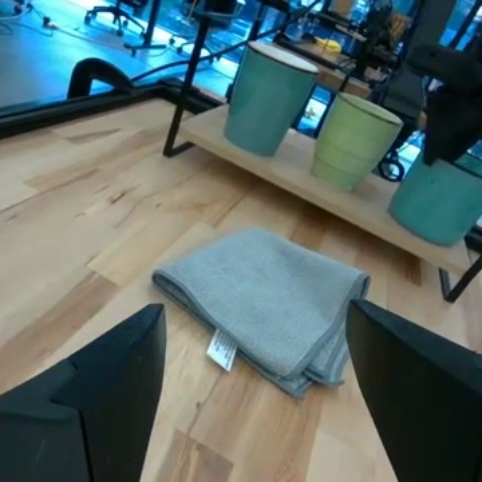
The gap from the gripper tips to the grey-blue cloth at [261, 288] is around 0.277 m.
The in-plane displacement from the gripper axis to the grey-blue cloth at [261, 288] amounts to 0.030 m to the right and 0.111 m down.
